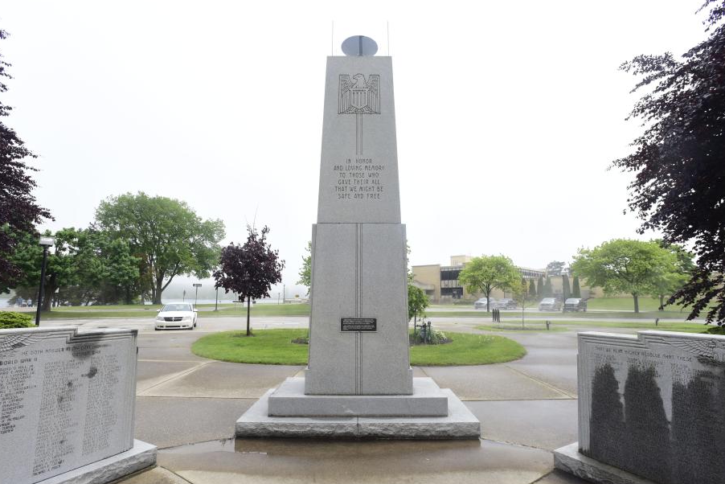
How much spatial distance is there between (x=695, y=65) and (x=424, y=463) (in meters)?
9.06

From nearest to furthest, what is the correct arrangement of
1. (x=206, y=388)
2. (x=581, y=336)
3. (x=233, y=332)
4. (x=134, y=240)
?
1. (x=581, y=336)
2. (x=206, y=388)
3. (x=233, y=332)
4. (x=134, y=240)

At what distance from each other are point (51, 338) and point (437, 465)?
3416 millimetres

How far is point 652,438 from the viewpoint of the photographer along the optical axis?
2.83m

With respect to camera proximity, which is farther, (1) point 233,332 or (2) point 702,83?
(1) point 233,332

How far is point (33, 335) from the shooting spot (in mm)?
2773

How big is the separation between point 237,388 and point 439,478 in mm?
4517

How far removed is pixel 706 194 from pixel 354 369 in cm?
728

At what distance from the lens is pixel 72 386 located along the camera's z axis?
9.76 feet

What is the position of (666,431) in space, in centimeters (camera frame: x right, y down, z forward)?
(221, 138, 275)

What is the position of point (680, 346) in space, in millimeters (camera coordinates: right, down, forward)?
(2281, 754, 2723)

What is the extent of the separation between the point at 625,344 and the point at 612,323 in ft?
85.2

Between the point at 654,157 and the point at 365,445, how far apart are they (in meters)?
8.03

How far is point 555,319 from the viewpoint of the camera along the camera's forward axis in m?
29.2

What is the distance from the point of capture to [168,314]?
62.5ft

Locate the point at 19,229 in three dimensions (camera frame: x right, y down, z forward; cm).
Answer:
(-1029, -37, 1143)

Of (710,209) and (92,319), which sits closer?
(710,209)

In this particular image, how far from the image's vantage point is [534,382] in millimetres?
7377

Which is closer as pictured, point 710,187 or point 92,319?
point 710,187

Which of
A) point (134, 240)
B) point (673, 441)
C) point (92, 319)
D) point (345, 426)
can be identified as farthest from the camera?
point (134, 240)

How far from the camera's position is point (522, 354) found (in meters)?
11.0

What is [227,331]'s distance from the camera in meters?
17.0

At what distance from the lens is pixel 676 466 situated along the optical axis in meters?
2.68
